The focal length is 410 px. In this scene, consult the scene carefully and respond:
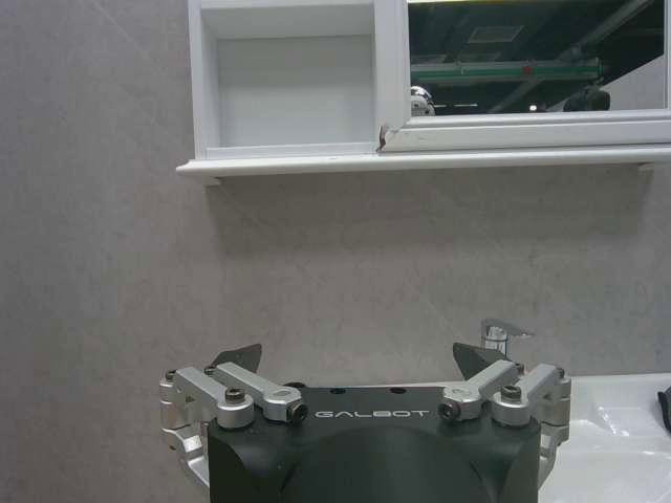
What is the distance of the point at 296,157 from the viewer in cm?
58.2

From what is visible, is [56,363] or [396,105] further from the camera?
[56,363]

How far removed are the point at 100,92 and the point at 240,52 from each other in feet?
0.800

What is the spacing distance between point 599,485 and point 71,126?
0.975m

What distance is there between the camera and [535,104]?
0.624 metres

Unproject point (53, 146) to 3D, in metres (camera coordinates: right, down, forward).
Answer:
(-0.479, -0.184, 0.667)

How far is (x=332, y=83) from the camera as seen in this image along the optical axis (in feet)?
2.198

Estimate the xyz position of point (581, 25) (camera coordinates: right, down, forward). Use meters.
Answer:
(0.369, -0.353, 0.615)

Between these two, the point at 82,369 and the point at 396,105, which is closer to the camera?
the point at 396,105

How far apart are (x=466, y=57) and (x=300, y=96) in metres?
0.267

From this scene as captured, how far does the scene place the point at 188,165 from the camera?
574mm

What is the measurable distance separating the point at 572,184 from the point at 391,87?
0.364m

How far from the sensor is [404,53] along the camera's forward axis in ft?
1.878

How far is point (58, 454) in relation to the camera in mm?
698

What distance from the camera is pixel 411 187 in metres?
0.684

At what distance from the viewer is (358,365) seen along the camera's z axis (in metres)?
0.697

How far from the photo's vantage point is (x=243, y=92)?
67.1 centimetres

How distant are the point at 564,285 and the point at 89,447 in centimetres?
87.5

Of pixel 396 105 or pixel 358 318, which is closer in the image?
pixel 396 105

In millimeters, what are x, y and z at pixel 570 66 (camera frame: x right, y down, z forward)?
(356, -293, 621)

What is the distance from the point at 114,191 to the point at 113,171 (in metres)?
0.033
